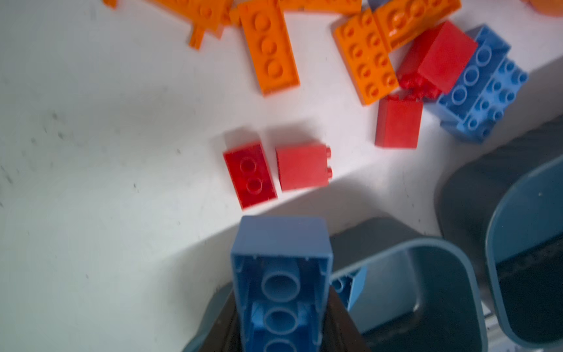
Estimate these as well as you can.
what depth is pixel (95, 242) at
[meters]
Roughly 0.206 m
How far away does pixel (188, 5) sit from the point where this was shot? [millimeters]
Roughly 152 mm
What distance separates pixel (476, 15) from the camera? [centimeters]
Roughly 18.6 cm
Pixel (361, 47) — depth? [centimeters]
Roughly 17.5 cm
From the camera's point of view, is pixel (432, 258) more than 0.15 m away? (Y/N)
Y
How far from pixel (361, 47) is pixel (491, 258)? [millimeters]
Roughly 180 mm
